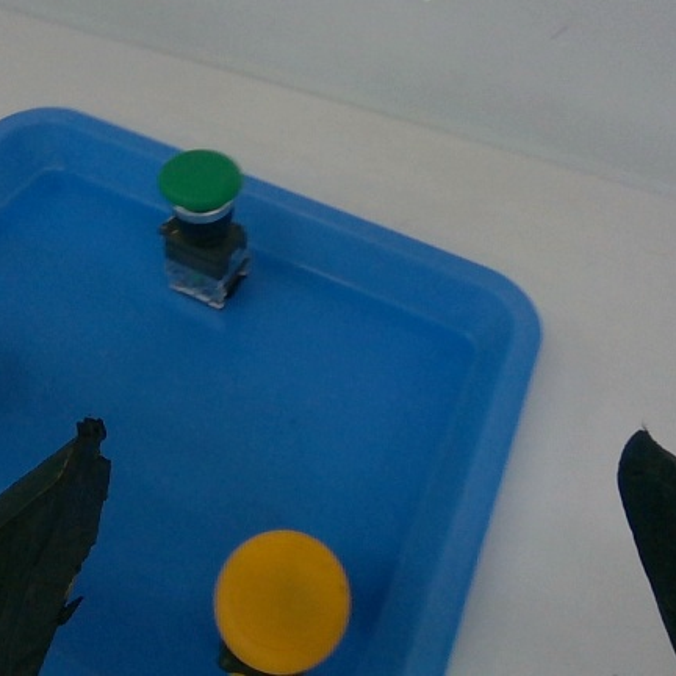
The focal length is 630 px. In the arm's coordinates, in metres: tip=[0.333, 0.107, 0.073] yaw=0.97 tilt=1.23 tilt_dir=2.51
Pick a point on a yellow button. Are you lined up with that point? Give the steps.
Yellow button: at (280, 601)
Where the gripper would land if it went straight down: (310, 622)
Offset right in the image ≈ -0.008 m
Offset up in the image ≈ 0.005 m
Image right, in the arm's axes = (cos(yaw), sin(yaw)) = (cos(0.97), sin(0.97)) = (0.565, 0.825)
Image up, in the arm's axes = (-sin(yaw), cos(yaw)) = (-0.825, 0.565)
Move = offset right · image right + offset up · image up = -0.008 · (0.565, 0.825) + 0.005 · (-0.825, 0.565) = (-0.009, -0.004) m
New position = tip + move = (0.333, 0.107) + (-0.009, -0.004) = (0.324, 0.103) m
Distance to move = √((-0.009)² + (-0.004)²) = 0.010 m
Lined up (within 0.02 m)? 0.010 < 0.02, so yes
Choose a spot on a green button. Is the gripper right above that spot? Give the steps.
Green button: at (199, 182)
Where the gripper would land if it went straight down: (310, 622)
Offset right in the image ≈ -0.053 m
Offset up in the image ≈ 0.177 m
Image right, in the arm's axes = (cos(yaw), sin(yaw)) = (cos(0.97), sin(0.97)) = (0.565, 0.825)
Image up, in the arm's axes = (-sin(yaw), cos(yaw)) = (-0.825, 0.565)
Move = offset right · image right + offset up · image up = -0.053 · (0.565, 0.825) + 0.177 · (-0.825, 0.565) = (-0.176, 0.056) m
New position = tip + move = (0.333, 0.107) + (-0.176, 0.056) = (0.157, 0.163) m
Distance to move = √((-0.176)² + 0.056²) = 0.185 m
Lined up (within 0.02 m)? 0.185 ≥ 0.02, so no
